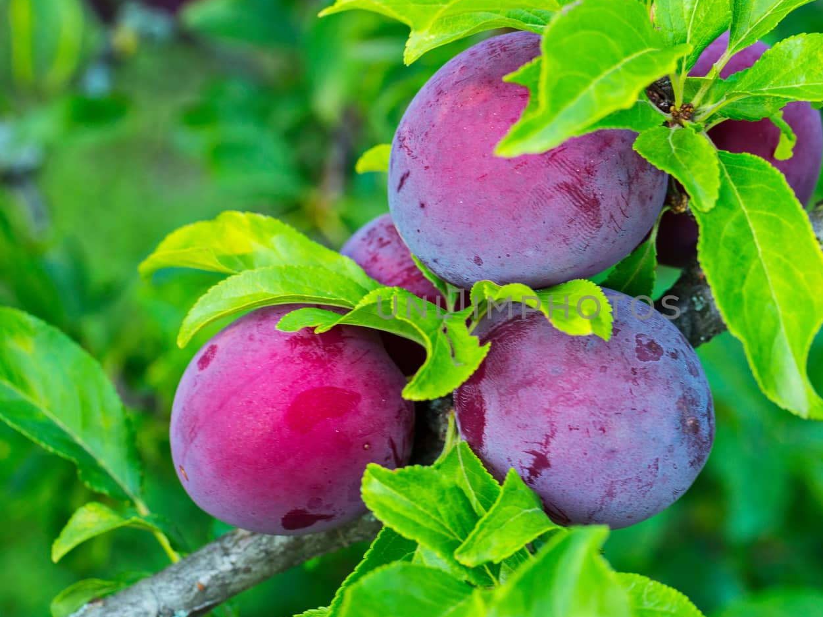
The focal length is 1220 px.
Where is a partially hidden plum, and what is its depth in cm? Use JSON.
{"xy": [518, 191], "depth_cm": 20.8}
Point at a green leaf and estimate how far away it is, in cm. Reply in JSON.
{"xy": [768, 277], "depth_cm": 20.0}
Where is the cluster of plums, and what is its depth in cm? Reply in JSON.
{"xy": [529, 379], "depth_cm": 21.2}
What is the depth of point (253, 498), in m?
0.23
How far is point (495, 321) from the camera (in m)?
0.22
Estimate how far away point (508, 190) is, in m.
0.21
